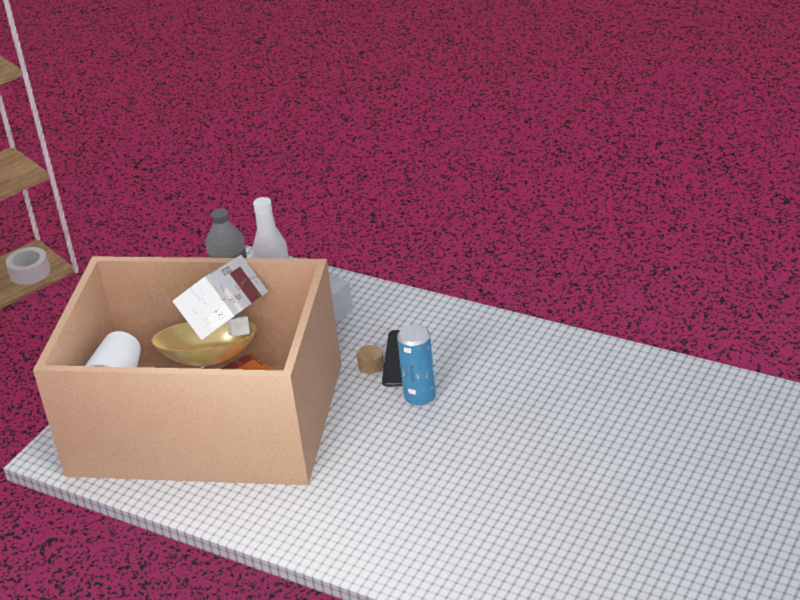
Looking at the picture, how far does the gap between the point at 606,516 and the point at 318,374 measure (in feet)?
1.673

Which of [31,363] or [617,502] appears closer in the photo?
[617,502]

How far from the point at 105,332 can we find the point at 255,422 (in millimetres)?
408

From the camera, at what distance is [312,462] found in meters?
2.427

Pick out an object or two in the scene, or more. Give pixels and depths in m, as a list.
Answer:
- can [416, 365]: 2.476 m
- box [220, 296]: 2.335 m

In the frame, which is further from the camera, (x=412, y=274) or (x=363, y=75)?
(x=363, y=75)

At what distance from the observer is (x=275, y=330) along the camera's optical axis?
8.526ft

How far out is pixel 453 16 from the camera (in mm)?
5285

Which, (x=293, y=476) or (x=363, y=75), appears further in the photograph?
(x=363, y=75)

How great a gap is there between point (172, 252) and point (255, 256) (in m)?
1.618

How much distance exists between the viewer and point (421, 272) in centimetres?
408.3

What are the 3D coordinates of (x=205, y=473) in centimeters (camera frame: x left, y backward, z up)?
(30.5, -241.8, -27.2)

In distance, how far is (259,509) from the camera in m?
2.369

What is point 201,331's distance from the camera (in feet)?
7.705

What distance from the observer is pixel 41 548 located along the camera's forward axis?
11.062 feet

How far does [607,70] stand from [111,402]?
2892 millimetres

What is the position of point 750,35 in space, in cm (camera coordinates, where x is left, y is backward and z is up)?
(-113.2, -498.6, 85.4)

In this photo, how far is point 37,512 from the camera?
11.370 ft
